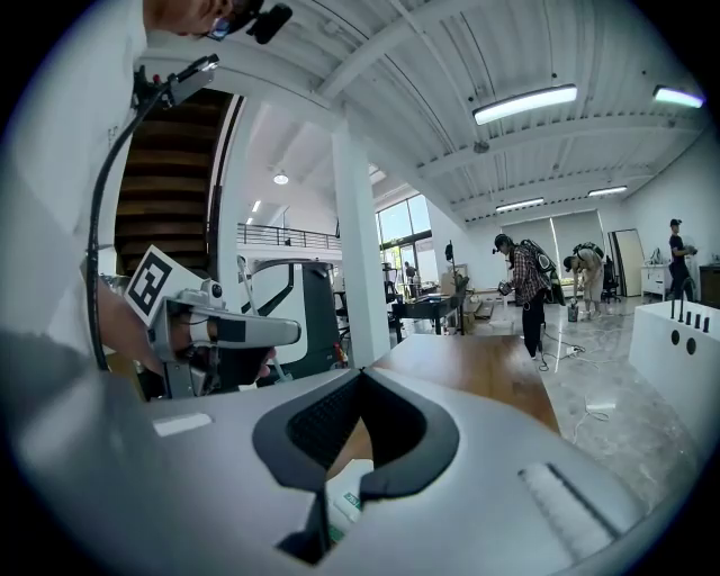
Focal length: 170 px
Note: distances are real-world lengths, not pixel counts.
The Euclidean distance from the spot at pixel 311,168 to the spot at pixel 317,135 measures 5.2 ft.
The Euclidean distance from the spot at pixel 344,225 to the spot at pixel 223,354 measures 4.2 ft.
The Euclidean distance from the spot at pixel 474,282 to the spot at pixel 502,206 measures 7.9 ft.
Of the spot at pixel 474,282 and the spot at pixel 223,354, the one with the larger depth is the spot at pixel 474,282.
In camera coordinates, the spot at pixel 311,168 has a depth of 17.6 ft.
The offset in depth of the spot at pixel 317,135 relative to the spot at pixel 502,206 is 2.9 ft.
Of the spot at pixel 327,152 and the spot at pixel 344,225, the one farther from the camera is the spot at pixel 327,152.
